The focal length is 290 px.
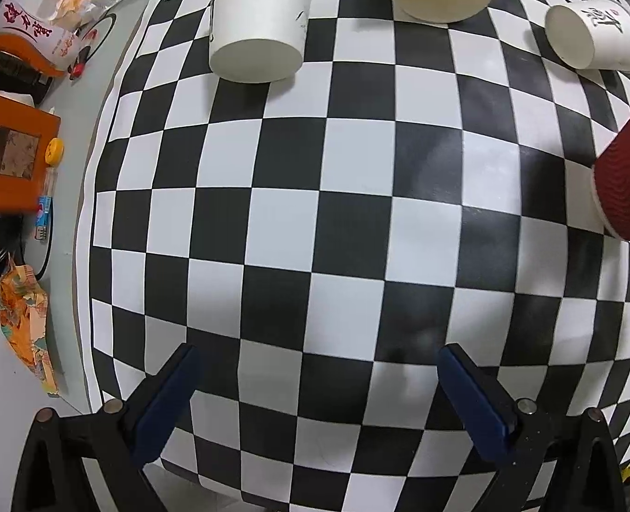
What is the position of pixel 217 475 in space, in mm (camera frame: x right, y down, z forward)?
(-77, 170, 164)

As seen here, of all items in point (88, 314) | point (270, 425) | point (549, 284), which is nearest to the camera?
point (549, 284)

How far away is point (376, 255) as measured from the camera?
145 millimetres

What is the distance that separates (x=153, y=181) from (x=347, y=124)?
13.4 centimetres

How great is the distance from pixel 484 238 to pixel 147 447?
0.174 m

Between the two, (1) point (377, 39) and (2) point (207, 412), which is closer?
(1) point (377, 39)

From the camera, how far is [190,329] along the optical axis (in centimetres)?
16.4

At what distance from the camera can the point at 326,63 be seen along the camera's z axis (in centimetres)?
14.8

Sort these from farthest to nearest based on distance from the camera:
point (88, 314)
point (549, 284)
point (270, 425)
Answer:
point (88, 314)
point (270, 425)
point (549, 284)

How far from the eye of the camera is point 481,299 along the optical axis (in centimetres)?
13.5

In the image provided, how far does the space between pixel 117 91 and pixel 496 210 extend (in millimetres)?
310

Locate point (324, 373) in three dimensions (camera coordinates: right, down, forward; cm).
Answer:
(0.5, 6.5, 15.0)

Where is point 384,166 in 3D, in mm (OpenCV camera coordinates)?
(37, -48, 144)

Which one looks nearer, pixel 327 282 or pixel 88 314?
pixel 327 282

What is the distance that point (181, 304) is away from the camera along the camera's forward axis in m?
0.165

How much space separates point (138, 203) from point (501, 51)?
0.277m

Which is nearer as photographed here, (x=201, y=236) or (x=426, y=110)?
(x=426, y=110)

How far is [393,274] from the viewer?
0.143m

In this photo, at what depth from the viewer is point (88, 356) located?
187 millimetres

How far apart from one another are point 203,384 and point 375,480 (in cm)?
13.2

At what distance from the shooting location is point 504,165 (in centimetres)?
13.1

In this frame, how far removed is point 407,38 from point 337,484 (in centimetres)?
30.1

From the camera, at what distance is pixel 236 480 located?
0.161 meters
